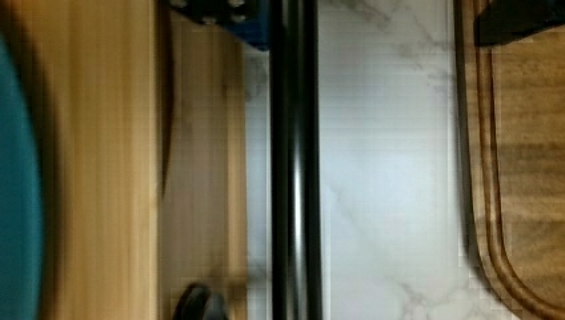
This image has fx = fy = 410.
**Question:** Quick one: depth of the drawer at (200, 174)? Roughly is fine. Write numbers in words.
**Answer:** Nineteen centimetres.

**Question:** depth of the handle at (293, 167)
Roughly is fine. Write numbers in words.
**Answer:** Seventeen centimetres.

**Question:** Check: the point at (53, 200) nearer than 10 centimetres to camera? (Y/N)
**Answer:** N.

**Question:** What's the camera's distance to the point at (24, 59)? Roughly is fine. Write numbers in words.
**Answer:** Fourteen centimetres.

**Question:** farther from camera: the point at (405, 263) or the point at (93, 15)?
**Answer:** The point at (405, 263).

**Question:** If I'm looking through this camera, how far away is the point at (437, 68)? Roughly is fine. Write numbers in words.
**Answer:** Twenty-five centimetres.

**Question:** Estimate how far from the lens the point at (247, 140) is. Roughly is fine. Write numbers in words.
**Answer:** Twenty-six centimetres.

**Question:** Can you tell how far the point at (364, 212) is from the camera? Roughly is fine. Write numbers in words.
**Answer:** Twenty-five centimetres.

